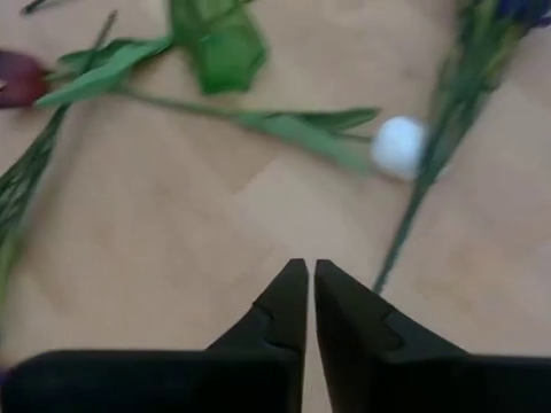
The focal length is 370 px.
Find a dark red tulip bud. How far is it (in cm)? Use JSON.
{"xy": [9, 76], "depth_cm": 28.5}
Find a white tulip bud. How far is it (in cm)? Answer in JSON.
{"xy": [401, 146], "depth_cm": 21.7}
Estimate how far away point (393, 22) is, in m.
0.266
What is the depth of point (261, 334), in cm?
6.2
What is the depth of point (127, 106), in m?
0.282
